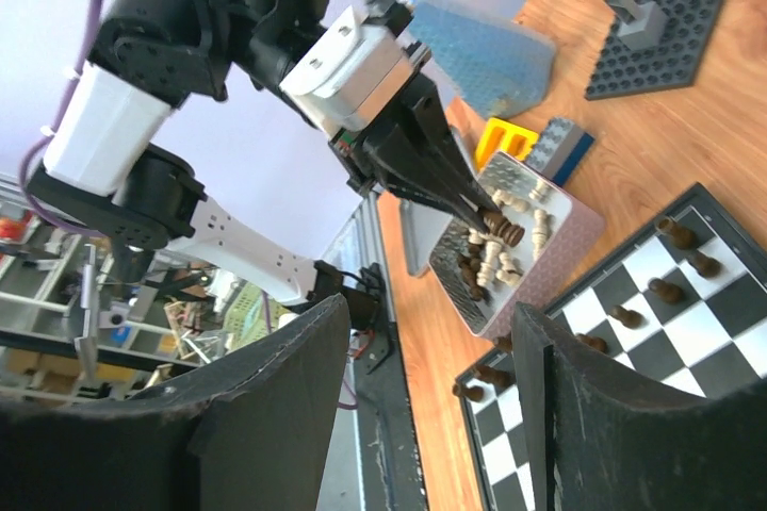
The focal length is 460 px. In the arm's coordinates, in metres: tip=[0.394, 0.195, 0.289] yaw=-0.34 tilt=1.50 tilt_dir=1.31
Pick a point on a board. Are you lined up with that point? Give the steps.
Board: pixel (745, 320)
Where the gripper would land if lowered straight down: (744, 433)
Gap right in the image ≈ 0.029 m
Gap up in the image ≈ 0.064 m
Image right, in the arm's axes = (cos(yaw), sin(yaw)) = (cos(-0.34), sin(-0.34)) = (0.943, -0.333)
Image up, in the arm's axes = (-sin(yaw), cos(yaw)) = (0.333, 0.943)
Move = gap right · image right + gap up · image up = 0.029 · (0.943, -0.333) + 0.064 · (0.333, 0.943) = (0.049, 0.051) m
New position = tip + move = (0.394, 0.195) + (0.049, 0.051) = (0.443, 0.246) m
Distance to move = √(0.049² + 0.051²) = 0.071 m
Lined up (within 0.02 m)? 0.071 ≥ 0.02, so no
